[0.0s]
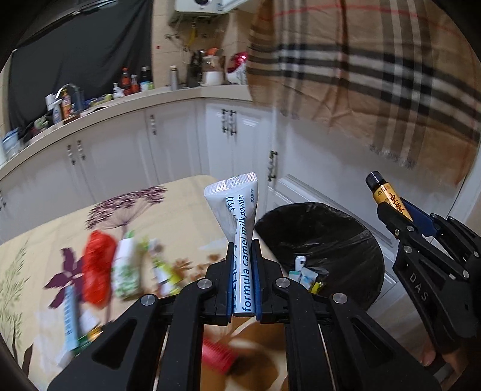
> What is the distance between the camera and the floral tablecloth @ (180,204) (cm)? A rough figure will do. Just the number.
28
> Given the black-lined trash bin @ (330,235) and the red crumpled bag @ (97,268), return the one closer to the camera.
red crumpled bag
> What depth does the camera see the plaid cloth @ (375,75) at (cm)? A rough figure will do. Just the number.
21
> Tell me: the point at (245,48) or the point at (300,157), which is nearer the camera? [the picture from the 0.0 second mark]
point at (300,157)
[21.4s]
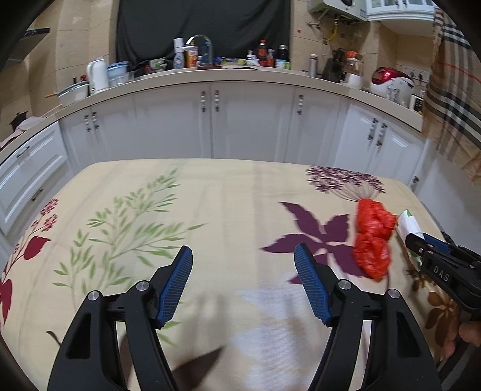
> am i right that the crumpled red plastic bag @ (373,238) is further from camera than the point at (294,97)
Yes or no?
no
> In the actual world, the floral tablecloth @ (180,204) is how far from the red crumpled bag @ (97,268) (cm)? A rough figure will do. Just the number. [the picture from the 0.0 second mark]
16
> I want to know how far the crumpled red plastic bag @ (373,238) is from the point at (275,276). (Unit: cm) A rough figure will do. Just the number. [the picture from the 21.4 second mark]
12
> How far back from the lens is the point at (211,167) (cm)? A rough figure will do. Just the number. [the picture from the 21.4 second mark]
31
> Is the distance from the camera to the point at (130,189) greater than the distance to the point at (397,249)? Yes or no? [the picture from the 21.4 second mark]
yes
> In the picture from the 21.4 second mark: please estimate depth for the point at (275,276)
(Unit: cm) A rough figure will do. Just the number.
16
